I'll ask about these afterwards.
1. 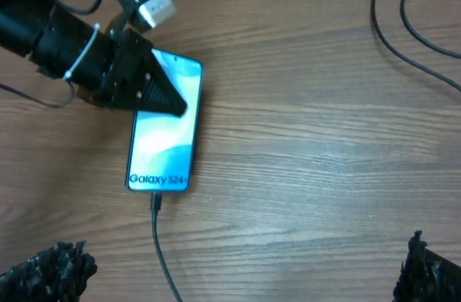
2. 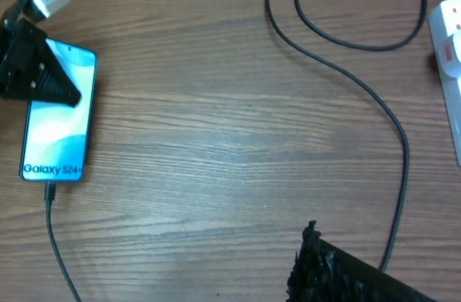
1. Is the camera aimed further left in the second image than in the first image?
No.
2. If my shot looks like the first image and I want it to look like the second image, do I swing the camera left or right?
Right.
